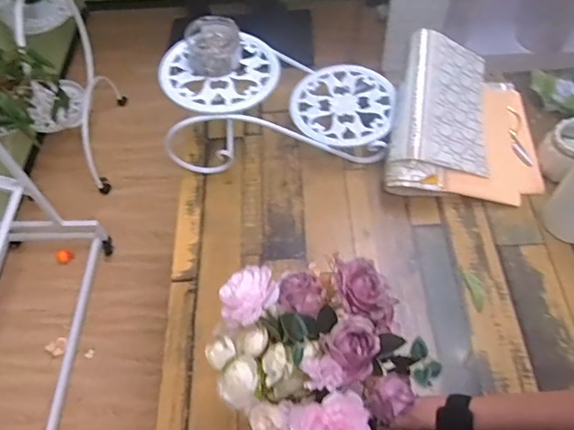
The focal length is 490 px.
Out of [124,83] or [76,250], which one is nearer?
[76,250]

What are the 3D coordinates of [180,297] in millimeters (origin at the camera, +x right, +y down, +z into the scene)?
(-190, 147, 863)

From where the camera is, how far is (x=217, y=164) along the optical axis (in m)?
1.032

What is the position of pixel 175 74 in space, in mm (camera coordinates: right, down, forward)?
(-212, -266, 921)

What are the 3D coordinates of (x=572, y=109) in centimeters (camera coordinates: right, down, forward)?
(58.0, -21.5, 102.0)

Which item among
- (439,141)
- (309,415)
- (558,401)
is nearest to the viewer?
(309,415)

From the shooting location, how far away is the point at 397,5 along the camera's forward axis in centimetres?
157.3

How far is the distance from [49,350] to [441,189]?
1.312 meters

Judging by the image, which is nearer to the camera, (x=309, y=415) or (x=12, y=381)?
(x=309, y=415)

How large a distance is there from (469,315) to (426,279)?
0.291ft

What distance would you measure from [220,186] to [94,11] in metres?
2.096

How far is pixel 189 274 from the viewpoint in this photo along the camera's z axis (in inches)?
34.63

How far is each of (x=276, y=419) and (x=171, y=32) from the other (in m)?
2.473

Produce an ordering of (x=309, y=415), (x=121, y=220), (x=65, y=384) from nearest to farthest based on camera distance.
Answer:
1. (x=309, y=415)
2. (x=65, y=384)
3. (x=121, y=220)

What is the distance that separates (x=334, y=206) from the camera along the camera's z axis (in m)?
0.950

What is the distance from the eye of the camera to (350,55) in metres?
2.567

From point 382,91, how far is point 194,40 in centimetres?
39.7

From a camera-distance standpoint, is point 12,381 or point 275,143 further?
point 12,381

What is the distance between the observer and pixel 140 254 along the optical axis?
176.0 cm

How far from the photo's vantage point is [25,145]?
169.8 centimetres

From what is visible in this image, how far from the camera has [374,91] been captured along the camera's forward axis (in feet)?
3.378

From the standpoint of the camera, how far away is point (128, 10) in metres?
2.538

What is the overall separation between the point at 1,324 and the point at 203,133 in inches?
42.96
